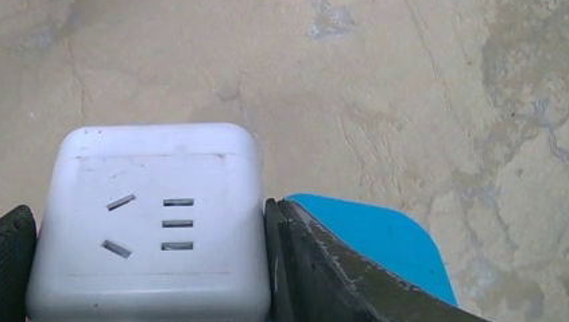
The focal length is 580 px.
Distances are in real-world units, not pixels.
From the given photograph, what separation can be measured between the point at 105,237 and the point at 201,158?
0.107 ft

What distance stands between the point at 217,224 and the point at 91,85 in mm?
206

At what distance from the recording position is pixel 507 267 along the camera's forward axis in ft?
1.14

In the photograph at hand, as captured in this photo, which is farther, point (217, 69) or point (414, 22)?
point (414, 22)

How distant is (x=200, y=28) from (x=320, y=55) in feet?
0.24

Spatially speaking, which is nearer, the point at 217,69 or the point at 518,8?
the point at 217,69

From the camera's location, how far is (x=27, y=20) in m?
0.31

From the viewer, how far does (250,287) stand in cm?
13.0

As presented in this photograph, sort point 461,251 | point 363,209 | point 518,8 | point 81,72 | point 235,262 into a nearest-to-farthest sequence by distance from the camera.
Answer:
point 235,262 → point 363,209 → point 81,72 → point 461,251 → point 518,8

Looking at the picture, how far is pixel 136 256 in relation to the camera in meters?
0.13

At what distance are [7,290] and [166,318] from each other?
3.5cm

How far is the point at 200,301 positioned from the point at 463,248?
0.25 meters

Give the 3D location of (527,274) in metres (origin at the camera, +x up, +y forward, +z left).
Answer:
(-0.062, 0.350, -0.132)

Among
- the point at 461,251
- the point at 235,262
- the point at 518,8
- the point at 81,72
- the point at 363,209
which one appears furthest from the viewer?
the point at 518,8

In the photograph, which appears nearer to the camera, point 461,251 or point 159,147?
point 159,147

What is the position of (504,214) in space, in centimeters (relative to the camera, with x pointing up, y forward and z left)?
(-2.9, 35.4, -12.2)

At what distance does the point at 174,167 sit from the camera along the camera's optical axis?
0.15 meters

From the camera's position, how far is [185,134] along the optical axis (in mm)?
155

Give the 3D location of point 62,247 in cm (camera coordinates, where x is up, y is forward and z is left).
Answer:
(-2.0, 13.1, 5.2)

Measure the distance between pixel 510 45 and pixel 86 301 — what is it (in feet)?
1.06

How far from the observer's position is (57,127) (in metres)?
0.30

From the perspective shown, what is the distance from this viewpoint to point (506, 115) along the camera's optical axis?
0.36 meters

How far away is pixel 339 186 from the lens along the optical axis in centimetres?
33.5
